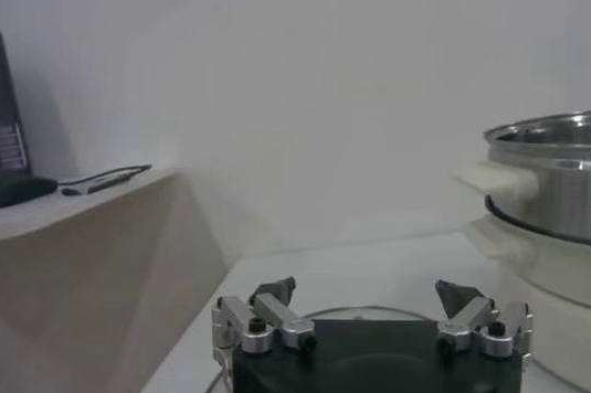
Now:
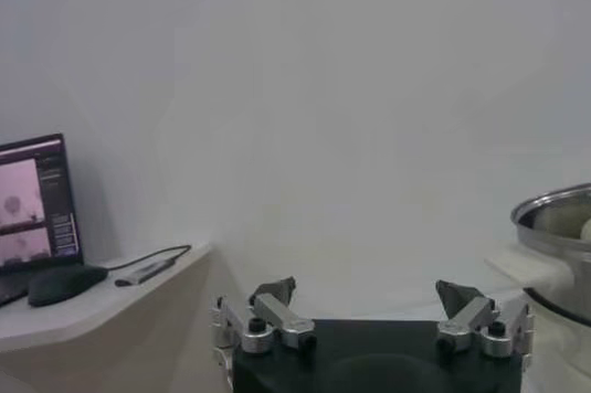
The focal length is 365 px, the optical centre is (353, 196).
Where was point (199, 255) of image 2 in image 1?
[160, 176]
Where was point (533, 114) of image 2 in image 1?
[518, 46]
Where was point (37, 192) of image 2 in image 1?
out of view
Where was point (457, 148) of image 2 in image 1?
[437, 78]
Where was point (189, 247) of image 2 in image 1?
[150, 166]
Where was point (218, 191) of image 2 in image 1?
[182, 111]
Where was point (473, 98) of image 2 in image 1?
[458, 24]
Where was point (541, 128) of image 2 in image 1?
[525, 62]
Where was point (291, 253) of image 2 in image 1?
[259, 180]
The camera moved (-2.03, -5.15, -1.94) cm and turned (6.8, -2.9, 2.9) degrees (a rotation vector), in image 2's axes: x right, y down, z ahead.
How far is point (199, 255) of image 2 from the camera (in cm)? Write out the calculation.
Match in image 1: (160, 176)
Lens distortion: small
With the camera's turn undone = (160, 176) rotated by (-6.8, 2.9, -2.9) degrees = (183, 228)
Disparity in y = 228 - 255 = -27 px
Pixels from centre = 228 - 196 = 32 px
Depth = (focal length * move down - pixels from centre * move ahead) / disparity = (365 * (-5.15) - 32 * (-1.94)) / (-27) = (-1879.75 - (-62.08)) / (-27) = -1817.67 / (-27) = 67.3 cm
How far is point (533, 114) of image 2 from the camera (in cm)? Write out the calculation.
Match in image 1: (518, 46)
Lens distortion: small
With the camera's turn undone = (518, 46) rotated by (-6.8, 2.9, -2.9) degrees = (527, 83)
Disparity in y = 83 - 114 = -31 px
Pixels from centre = 83 - 196 = -113 px
Depth = (focal length * move down - pixels from centre * move ahead) / disparity = (365 * (-5.15) - (-113) * (-1.94)) / (-31) = (-1879.75 - 219.22) / (-31) = -2098.97 / (-31) = 67.7 cm
